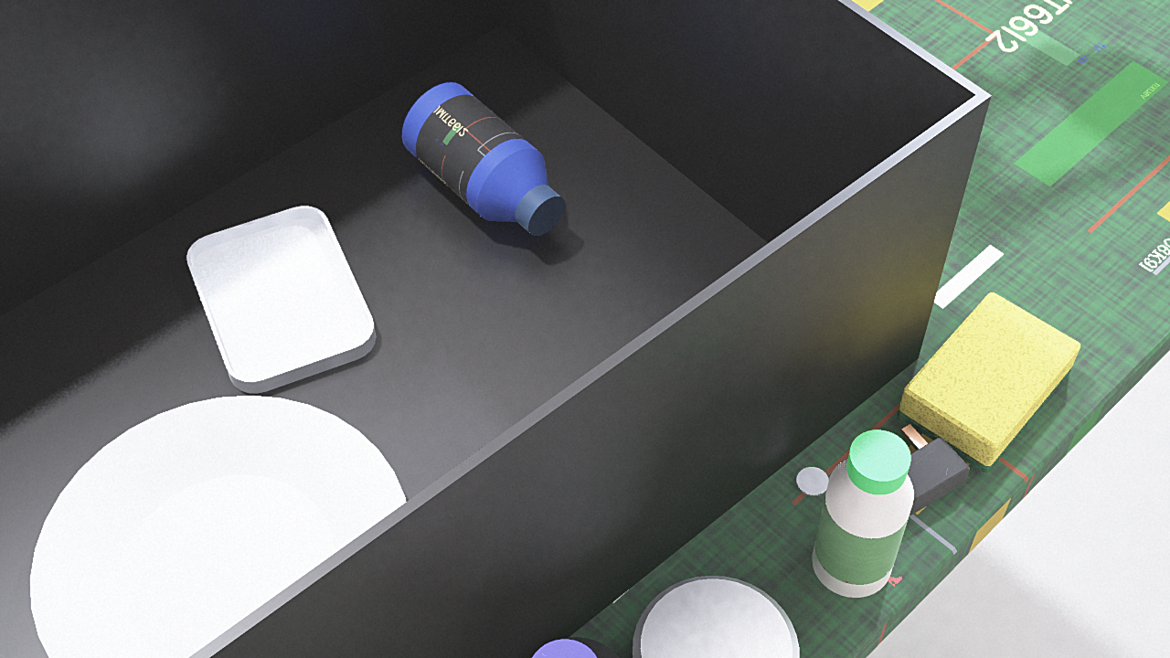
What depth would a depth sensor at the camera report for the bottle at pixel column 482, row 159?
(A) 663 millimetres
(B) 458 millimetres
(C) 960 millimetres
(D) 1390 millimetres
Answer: (C)
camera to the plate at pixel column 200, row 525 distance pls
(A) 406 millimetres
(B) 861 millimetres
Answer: (B)
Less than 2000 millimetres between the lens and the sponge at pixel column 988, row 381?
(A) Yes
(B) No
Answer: (A)
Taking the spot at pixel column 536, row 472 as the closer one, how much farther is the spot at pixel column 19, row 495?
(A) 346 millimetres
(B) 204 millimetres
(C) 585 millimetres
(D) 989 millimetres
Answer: (B)
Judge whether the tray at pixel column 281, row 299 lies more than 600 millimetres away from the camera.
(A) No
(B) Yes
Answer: (B)
